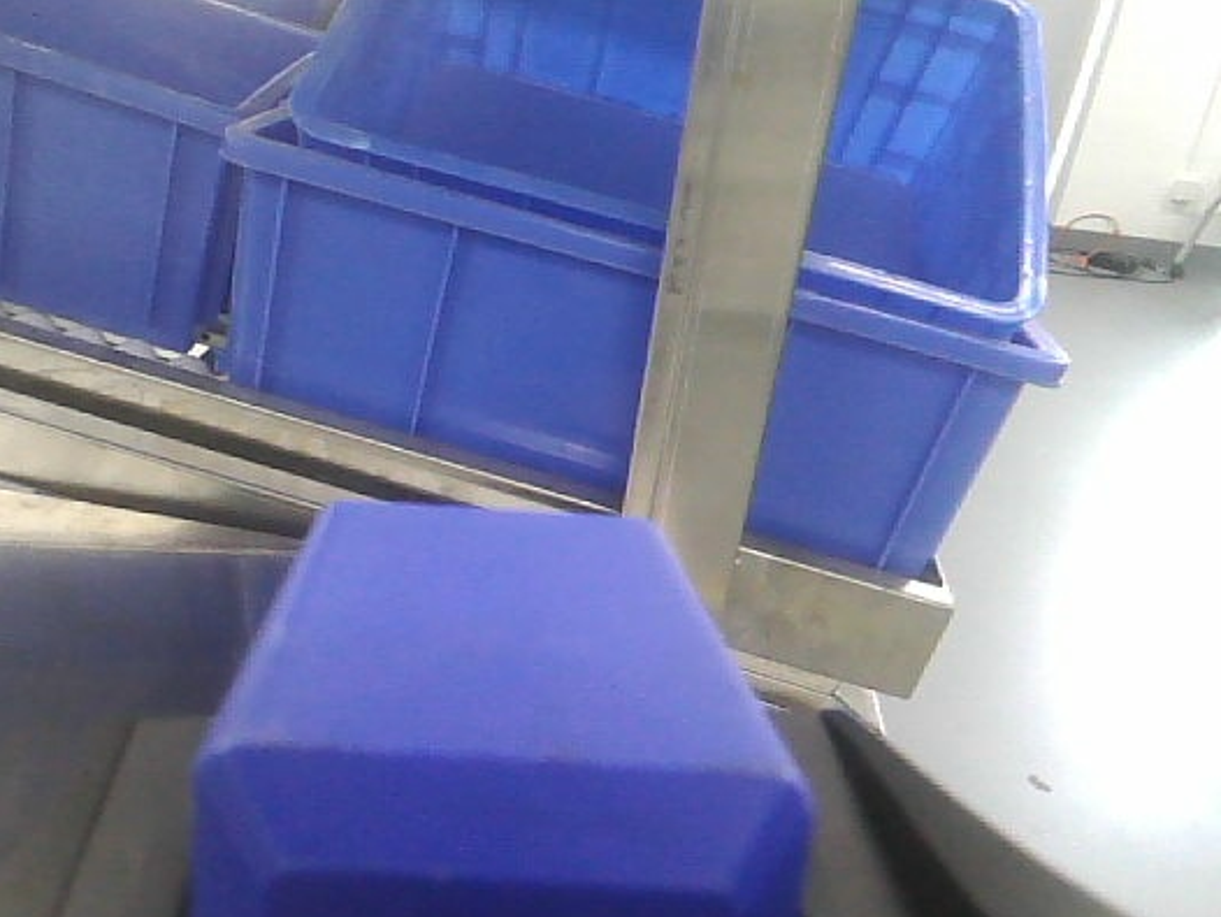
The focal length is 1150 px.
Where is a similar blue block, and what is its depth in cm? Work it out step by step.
Location: (502, 797)
Edge pixels: (195, 786), (808, 800)
Span in the image = sqrt((808 - 195)**2 + (800 - 786)**2) = 613 px
True span ~ 4.0 cm
Distance = focal length * true span / span in the image = 1150 * 4.0 / 613 = 7.5 cm
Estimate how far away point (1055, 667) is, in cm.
196.0
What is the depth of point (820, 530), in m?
0.672
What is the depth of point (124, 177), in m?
0.715
